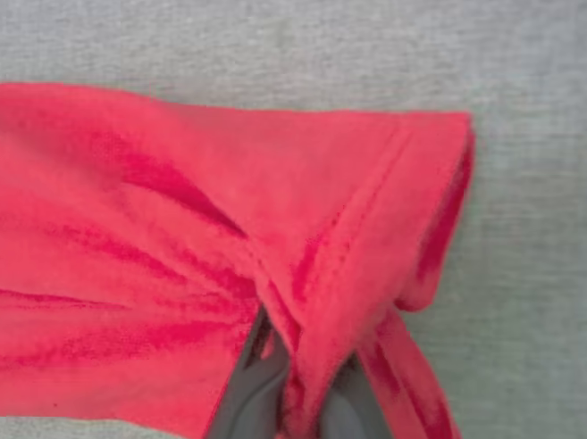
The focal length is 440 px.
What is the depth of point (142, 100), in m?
0.149
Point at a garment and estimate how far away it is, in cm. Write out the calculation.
Location: (16, 246)
Edges: (85, 418), (108, 90)
Size in pixels = √((108 - 85)² + (418 - 90)²) = 329 px
Actual size ≈ 13.0 cm
Distance = focal length × actual size / size in pixels = 440 × 13.0 / 329 = 17.4 cm
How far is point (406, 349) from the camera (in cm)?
12.7
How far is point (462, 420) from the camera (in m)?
0.132
